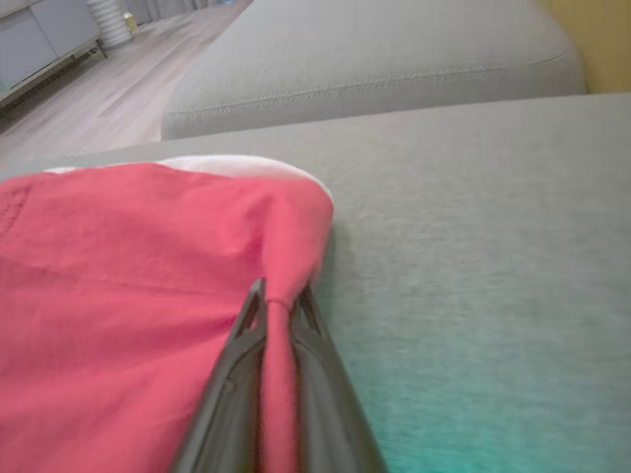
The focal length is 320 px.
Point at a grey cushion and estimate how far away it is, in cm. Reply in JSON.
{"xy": [320, 60], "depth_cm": 40.1}
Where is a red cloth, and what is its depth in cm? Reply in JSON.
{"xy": [66, 304], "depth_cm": 10.9}
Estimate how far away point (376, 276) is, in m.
0.13
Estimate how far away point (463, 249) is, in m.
0.13
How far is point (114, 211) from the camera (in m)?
0.12
